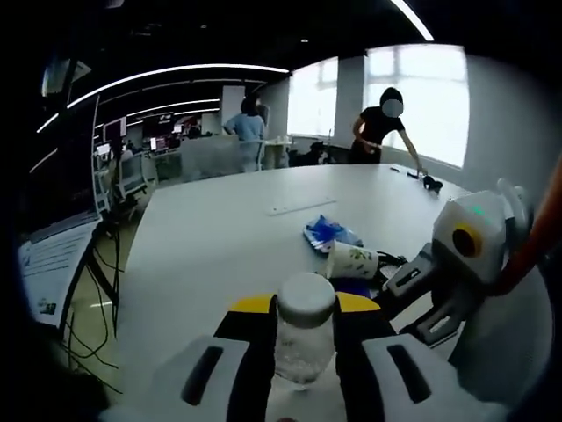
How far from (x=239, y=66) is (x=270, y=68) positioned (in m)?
0.744

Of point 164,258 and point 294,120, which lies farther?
point 294,120

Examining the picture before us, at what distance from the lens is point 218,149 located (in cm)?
115.8

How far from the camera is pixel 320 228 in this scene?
452 millimetres

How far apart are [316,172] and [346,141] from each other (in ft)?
7.194

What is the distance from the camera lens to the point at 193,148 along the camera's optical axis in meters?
1.047

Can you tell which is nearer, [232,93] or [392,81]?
[392,81]

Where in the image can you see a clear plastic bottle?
(304, 338)

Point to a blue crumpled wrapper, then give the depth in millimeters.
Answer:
[328, 232], 415 millimeters

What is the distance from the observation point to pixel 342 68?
2.505 metres

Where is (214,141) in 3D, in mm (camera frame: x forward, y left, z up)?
(1132, 593, 530)

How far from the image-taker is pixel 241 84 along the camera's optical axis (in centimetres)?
435.5

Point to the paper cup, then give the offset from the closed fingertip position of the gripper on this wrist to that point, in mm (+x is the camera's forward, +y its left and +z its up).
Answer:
(353, 259), offset (167, -92, -20)

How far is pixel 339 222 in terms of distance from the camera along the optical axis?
54.6 centimetres

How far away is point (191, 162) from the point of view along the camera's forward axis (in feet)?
3.456

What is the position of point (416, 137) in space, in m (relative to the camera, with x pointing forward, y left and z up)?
(2.010, -1.608, 1.083)

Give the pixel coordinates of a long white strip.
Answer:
(301, 207)

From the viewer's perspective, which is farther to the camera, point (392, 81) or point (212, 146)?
point (392, 81)

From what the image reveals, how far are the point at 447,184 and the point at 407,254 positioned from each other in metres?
1.466

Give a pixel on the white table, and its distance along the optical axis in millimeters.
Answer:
(202, 237), 436 millimeters

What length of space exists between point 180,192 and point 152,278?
0.581 metres

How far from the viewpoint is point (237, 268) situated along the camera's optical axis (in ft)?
1.147
